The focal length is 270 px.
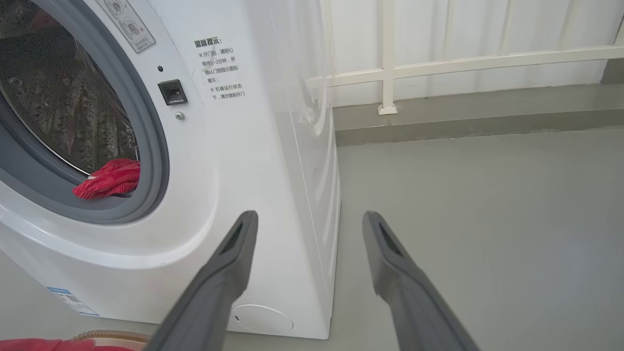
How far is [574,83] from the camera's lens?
96.1 centimetres

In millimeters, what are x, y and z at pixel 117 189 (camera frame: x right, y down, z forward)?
(-298, 22, 387)

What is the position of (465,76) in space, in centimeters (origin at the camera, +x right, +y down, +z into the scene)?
(57.2, -37.1, 100.1)

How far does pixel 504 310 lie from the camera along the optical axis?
1.471 feet

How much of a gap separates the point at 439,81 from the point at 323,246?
0.910 meters

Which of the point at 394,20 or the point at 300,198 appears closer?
the point at 300,198

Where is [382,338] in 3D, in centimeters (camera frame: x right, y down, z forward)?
(11.7, 27.2, 44.1)

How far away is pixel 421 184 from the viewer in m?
0.747

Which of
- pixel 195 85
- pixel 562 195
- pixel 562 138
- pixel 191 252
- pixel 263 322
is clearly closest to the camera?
pixel 195 85

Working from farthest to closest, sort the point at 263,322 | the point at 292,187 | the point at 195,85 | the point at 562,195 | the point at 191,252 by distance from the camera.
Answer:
the point at 562,195
the point at 263,322
the point at 191,252
the point at 292,187
the point at 195,85

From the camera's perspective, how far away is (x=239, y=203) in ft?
0.897

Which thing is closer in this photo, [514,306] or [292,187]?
[292,187]

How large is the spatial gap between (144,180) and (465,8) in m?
1.054

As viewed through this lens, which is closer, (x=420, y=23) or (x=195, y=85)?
(x=195, y=85)

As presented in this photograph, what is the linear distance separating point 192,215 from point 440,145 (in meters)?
0.812

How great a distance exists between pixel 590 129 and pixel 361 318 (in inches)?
36.62

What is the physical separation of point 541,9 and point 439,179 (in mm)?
672

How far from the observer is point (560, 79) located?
0.963 metres

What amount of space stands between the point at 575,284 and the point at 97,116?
38.22 inches

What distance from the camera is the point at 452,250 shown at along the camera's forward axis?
0.561m

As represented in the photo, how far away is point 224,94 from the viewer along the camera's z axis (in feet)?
0.681

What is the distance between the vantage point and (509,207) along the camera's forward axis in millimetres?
629

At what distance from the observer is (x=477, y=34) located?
90.2 centimetres
